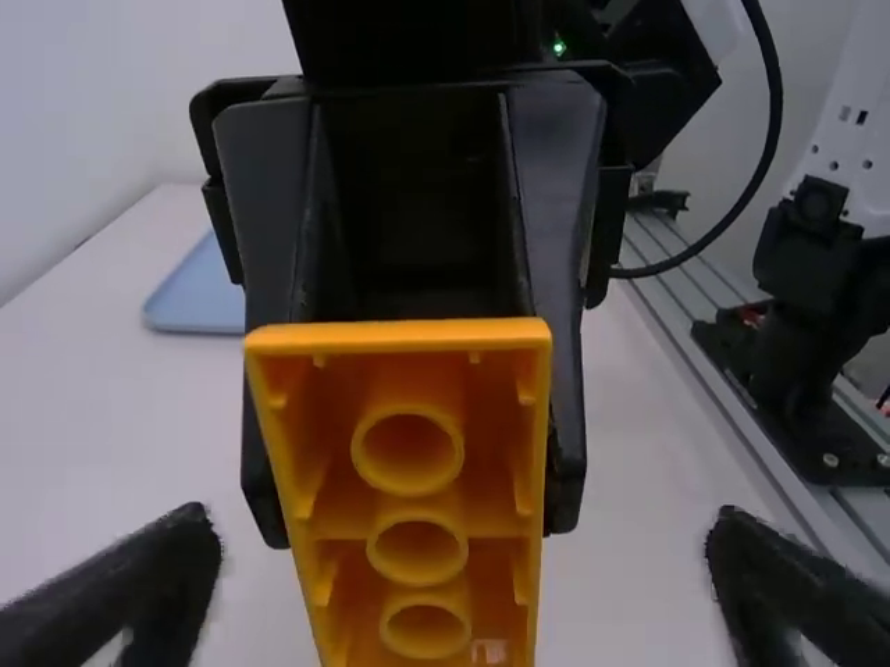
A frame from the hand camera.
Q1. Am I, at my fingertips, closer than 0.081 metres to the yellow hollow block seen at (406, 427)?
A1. yes

